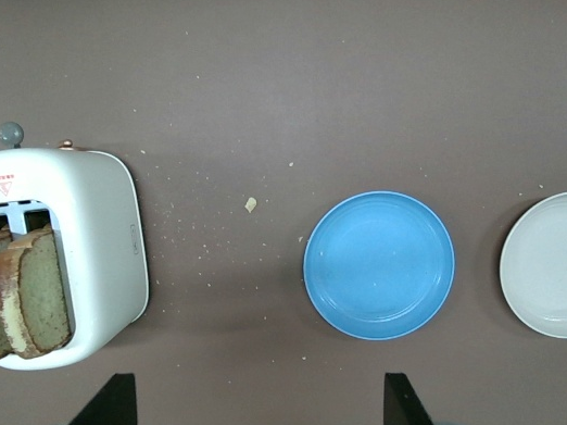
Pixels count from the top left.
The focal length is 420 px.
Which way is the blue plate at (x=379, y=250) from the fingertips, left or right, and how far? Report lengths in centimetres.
About 13.2cm to the right.

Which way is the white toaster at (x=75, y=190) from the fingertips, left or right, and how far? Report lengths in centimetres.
About 19.7cm to the left.

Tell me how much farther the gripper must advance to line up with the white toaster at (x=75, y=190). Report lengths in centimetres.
The white toaster at (x=75, y=190): 24.9cm.

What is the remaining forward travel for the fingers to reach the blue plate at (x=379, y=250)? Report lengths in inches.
It's 15.7in.

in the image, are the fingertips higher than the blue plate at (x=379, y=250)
No.

